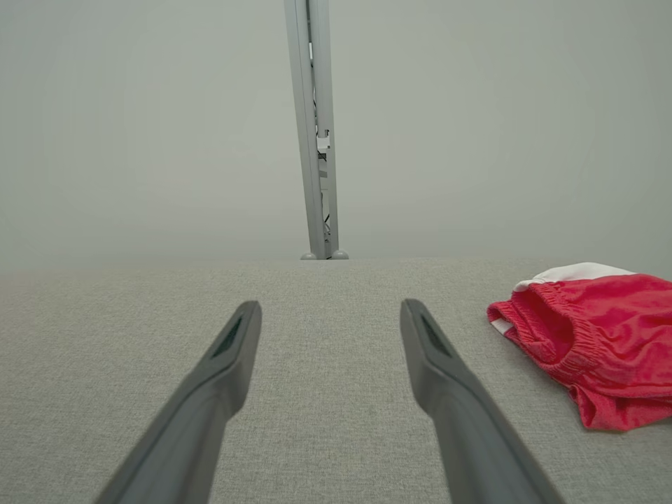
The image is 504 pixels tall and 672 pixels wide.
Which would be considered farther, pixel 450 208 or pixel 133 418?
pixel 450 208

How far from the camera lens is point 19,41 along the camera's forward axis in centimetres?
62.9

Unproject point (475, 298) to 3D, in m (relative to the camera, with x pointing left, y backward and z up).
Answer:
(-0.153, -0.381, -0.052)

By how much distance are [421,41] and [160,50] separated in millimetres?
462

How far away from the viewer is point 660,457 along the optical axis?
0.21 metres

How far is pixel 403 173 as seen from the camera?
718 mm

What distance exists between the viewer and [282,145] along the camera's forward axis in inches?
27.67

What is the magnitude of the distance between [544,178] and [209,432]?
0.80 meters

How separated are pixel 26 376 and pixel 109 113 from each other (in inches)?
22.75

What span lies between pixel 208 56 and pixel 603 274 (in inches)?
26.91

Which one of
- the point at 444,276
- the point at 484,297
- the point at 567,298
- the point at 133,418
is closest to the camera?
the point at 133,418

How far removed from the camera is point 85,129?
698mm

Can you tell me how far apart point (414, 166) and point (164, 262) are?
2.020 ft

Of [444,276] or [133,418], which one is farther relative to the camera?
[444,276]

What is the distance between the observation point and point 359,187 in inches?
29.13

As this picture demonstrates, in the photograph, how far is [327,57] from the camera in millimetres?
639

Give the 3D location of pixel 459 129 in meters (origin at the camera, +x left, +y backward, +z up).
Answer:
(-0.232, -0.677, 0.229)

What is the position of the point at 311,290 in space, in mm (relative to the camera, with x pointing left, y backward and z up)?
(30, -408, -46)

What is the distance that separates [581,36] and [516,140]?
0.18 m

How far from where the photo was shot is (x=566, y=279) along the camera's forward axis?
317mm

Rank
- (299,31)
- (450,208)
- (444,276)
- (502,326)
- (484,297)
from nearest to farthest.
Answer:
(502,326), (484,297), (444,276), (299,31), (450,208)

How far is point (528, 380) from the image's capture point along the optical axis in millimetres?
271
